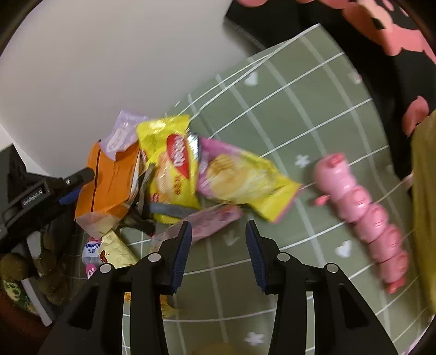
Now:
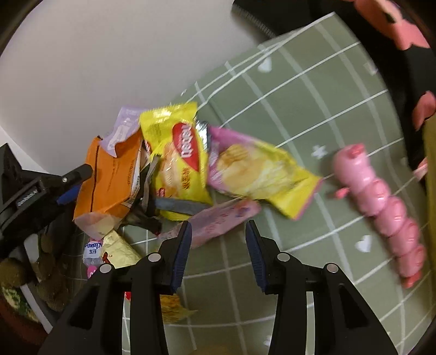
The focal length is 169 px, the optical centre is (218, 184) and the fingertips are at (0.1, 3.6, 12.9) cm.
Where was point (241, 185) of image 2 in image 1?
[228, 191]
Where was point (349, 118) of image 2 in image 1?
[332, 128]
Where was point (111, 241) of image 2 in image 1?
[109, 240]
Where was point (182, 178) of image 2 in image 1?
[174, 185]
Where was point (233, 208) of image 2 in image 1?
[218, 213]
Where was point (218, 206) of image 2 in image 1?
[205, 211]
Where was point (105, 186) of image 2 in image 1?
[106, 188]
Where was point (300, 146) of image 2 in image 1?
[284, 156]
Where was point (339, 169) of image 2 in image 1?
[319, 177]
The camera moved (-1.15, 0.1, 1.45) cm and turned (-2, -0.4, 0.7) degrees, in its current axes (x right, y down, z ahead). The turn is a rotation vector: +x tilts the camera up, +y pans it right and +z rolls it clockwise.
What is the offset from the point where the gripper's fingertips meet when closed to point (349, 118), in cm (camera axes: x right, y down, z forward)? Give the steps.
In image 1: (332, 128)
Lens distortion: too large to triangulate
Depth ≈ 11.3 cm
Right of the camera ≈ 12.3 cm
Down from the camera ≈ -6.1 cm
From the fingertips = (right, down, depth) - fingertips = (12.3, -6.1, 11.3) - (0.1, 3.6, 12.9) = (12.2, -9.7, -1.6) cm
Between the fingers? no
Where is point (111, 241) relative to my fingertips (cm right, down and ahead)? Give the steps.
In image 1: (109, 240)
Lens distortion: too large to triangulate
Depth ≈ 16.7 cm
Right of the camera ≈ -13.0 cm
Down from the camera ≈ 6.9 cm
From the fingertips = (right, down, depth) - fingertips = (-13.0, 6.9, 16.7) - (0.1, 3.6, 12.9) = (-13.1, 3.3, 3.8) cm
Between the fingers? no
